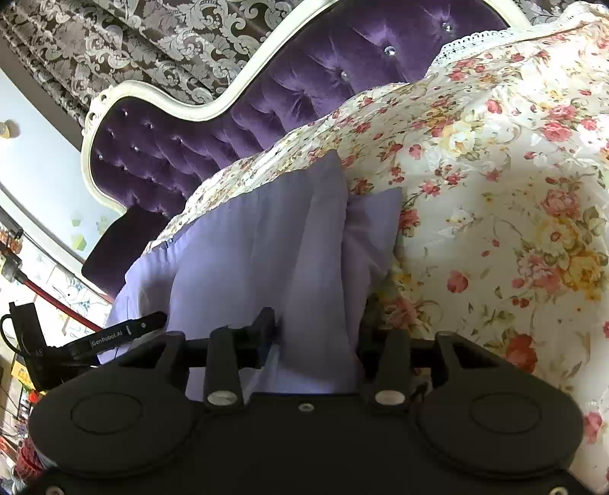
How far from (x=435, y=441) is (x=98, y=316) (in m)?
1.62

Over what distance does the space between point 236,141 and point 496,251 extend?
64.1 centimetres

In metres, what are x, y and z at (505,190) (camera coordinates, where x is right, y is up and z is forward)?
(0.116, 0.035, 0.136)

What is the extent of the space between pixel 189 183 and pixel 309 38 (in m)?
0.58

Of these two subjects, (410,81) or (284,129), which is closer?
(410,81)

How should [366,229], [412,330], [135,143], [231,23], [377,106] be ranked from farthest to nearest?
[135,143]
[231,23]
[377,106]
[366,229]
[412,330]

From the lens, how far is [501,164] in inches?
5.79

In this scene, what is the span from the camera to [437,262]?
14.5 cm

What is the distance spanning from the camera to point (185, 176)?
786mm

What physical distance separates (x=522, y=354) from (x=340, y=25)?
0.45 meters

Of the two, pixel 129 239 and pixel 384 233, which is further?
pixel 129 239

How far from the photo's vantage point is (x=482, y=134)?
16.7 centimetres

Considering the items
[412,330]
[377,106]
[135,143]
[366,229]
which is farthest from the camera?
[135,143]

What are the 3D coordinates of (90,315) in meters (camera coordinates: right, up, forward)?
(-1.141, -0.341, 1.126)

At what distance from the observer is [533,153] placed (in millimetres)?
131

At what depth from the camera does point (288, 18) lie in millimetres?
367

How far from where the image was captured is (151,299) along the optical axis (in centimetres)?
27.5

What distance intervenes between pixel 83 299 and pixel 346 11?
5.169 feet

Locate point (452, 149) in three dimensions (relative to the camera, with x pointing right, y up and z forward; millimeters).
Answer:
(105, 74, 179)

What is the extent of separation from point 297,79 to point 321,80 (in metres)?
0.05

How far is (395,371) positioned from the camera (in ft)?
0.22

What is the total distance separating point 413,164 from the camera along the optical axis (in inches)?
7.81

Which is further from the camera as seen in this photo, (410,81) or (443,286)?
(410,81)
